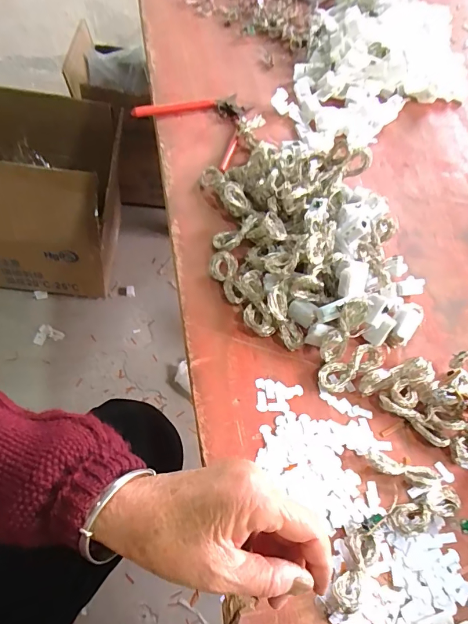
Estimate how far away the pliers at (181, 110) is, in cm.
47.4
